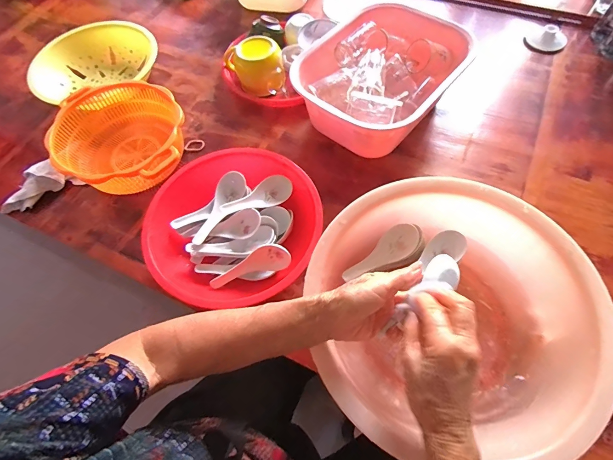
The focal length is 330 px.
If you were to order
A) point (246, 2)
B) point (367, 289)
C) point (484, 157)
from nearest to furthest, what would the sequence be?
point (367, 289) < point (484, 157) < point (246, 2)

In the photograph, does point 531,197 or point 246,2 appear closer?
point 531,197

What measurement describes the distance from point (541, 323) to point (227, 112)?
2.117 feet

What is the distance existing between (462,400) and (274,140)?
51.5cm

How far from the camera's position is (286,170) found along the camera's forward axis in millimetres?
526

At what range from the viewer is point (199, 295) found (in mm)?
463

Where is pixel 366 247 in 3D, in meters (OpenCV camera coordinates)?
(0.085, 0.025, 0.475)

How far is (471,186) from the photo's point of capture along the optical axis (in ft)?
1.415

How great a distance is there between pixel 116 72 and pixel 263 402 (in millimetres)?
777

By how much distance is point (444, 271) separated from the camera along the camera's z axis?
371mm

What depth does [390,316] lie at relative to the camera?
37.2cm

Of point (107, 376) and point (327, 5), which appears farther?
point (327, 5)

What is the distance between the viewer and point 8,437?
0.208 m

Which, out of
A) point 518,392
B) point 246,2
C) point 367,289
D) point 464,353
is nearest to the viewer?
point 464,353

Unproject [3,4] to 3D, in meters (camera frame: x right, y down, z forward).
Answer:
(-0.834, -0.620, 0.919)

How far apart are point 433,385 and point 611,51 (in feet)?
2.733

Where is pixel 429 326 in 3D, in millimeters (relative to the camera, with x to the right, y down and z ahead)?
(110, 86, 299)

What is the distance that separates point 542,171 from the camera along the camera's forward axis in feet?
1.838

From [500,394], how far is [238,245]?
397 mm

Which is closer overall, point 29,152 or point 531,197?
point 531,197

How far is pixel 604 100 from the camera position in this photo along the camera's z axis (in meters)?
0.637

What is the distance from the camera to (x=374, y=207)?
0.439 meters
